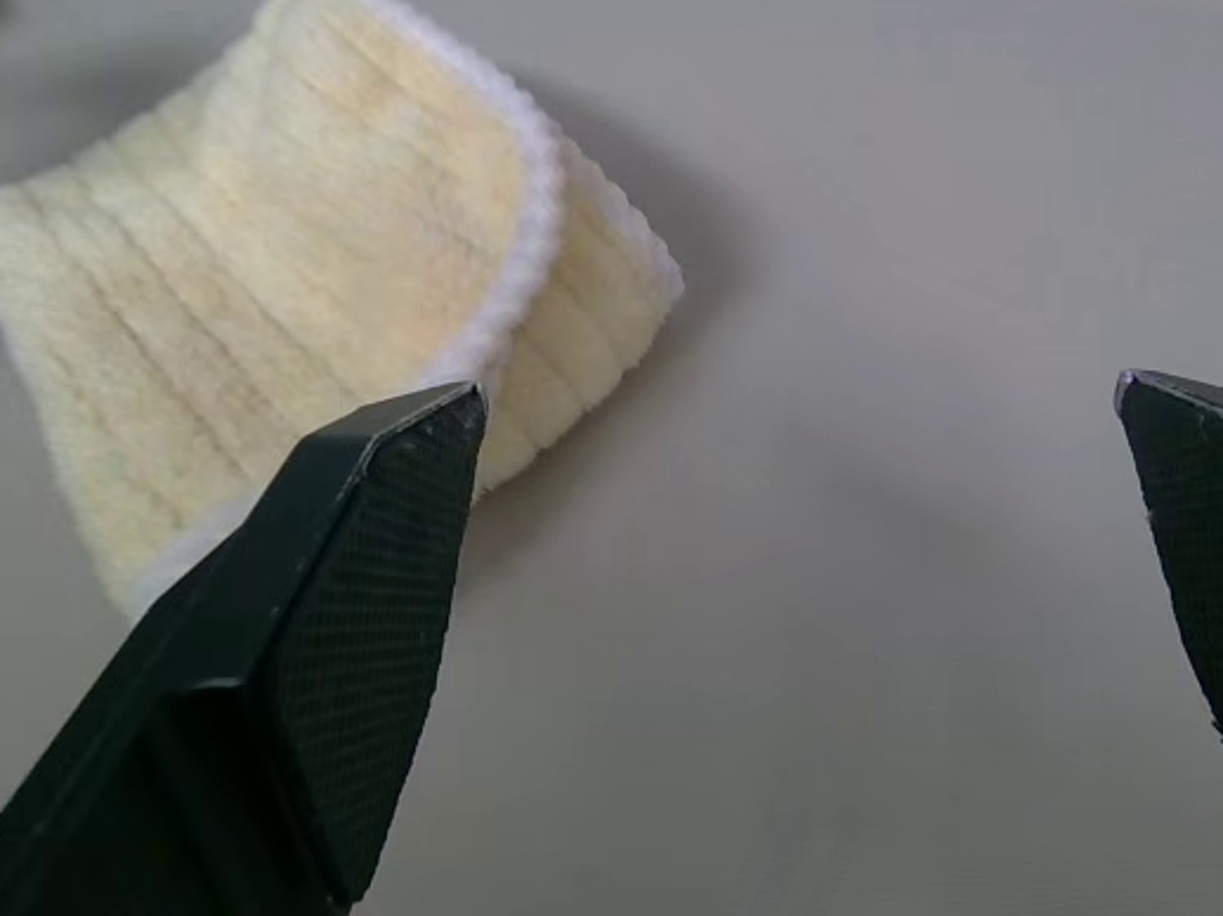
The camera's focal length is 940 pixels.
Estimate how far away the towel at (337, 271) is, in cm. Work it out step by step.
Real size ~ 12.8 cm
Edge pixels: (55, 468), (551, 123)
Size in the image = sqrt((551 - 55)**2 + (468 - 123)**2) = 604 px
Distance = focal length * real size / size in the image = 940 * 12.8 / 604 = 19.9 cm
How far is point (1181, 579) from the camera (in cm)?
9.0
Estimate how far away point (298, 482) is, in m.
0.07
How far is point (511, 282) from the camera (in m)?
0.18
